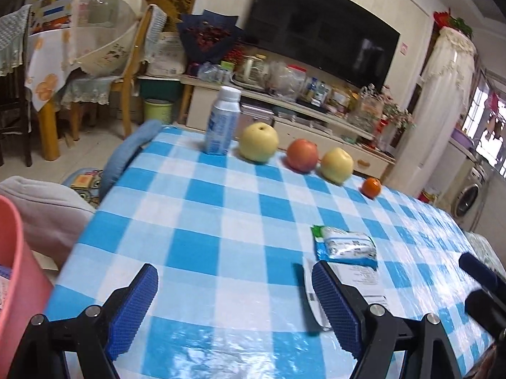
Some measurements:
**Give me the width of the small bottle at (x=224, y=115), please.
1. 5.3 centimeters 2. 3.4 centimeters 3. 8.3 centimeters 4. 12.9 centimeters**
1

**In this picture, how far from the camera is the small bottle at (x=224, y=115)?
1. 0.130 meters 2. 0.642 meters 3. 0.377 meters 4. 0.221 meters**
3

